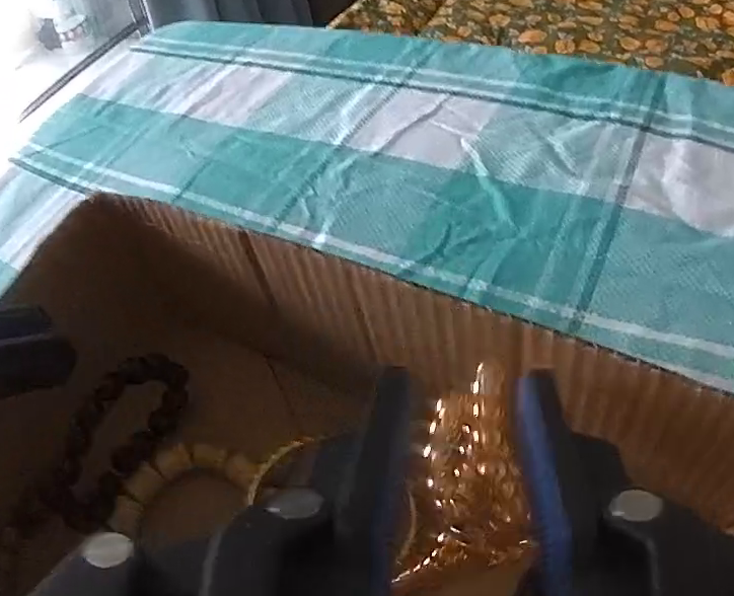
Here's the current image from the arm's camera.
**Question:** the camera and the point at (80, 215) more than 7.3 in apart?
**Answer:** Yes.

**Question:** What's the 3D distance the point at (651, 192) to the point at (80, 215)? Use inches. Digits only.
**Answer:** 11.3

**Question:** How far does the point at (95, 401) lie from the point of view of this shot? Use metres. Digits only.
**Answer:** 0.275

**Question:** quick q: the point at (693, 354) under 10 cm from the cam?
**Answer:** No.

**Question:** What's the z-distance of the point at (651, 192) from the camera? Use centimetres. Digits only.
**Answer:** 31.2

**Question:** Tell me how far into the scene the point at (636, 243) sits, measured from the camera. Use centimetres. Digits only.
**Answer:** 29.1

